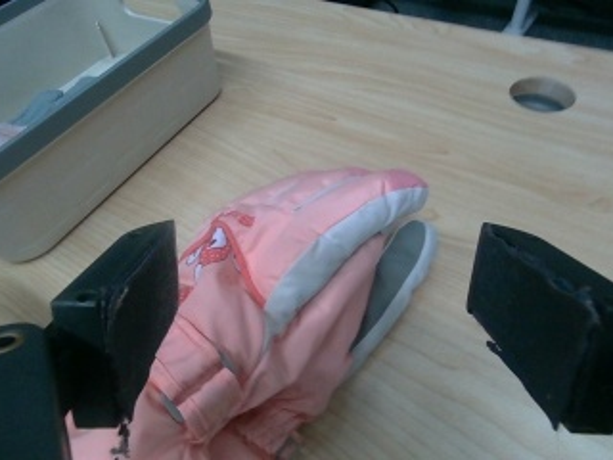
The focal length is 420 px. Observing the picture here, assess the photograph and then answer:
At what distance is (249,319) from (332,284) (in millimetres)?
41

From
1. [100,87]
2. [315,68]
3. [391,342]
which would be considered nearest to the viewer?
[391,342]

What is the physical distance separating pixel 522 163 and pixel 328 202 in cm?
19.9

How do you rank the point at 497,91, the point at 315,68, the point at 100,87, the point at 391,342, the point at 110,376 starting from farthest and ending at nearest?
1. the point at 315,68
2. the point at 497,91
3. the point at 100,87
4. the point at 391,342
5. the point at 110,376

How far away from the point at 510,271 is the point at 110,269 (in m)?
0.077

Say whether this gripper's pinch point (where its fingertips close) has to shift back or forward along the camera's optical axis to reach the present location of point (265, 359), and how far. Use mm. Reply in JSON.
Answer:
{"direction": "forward", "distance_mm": 47}

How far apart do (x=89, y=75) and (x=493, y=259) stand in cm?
43.7

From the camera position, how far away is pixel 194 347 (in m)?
0.146

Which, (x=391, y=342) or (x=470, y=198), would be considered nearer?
(x=391, y=342)

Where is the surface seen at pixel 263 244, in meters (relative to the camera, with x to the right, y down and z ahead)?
(-0.018, 0.006, 0.175)

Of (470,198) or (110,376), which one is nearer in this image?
(110,376)

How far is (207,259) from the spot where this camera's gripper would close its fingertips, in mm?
71

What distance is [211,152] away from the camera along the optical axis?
1.140 feet

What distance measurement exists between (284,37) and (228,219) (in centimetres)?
33.8

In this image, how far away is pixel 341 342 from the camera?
192mm

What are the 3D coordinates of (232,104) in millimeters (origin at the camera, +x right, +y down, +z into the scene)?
(-70, -118, 387)

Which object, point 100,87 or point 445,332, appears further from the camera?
point 100,87

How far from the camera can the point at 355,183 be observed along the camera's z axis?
0.193 m

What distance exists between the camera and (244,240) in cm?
17.9

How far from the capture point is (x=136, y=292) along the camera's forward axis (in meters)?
0.074

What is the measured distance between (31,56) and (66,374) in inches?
17.55

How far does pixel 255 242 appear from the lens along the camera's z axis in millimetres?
177

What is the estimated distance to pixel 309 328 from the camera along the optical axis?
0.564 feet

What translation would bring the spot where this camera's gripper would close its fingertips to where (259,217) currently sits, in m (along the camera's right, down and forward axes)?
(-0.023, -0.014, 0.073)

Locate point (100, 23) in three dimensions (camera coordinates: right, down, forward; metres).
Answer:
(-0.220, -0.220, 0.429)

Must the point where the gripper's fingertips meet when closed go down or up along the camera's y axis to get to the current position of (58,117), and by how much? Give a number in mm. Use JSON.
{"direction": "up", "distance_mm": 80}

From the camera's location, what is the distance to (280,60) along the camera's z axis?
42.8 centimetres
